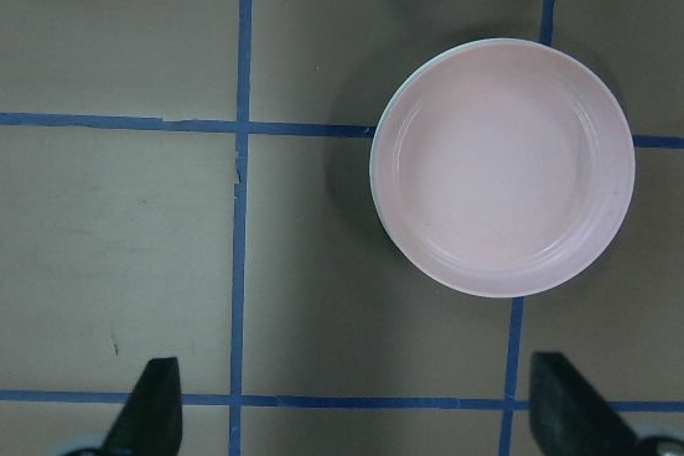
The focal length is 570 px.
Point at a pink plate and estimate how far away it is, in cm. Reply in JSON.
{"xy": [503, 154], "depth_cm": 47.2}
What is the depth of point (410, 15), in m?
0.460
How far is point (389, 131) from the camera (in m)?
0.448
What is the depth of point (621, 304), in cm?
50.0
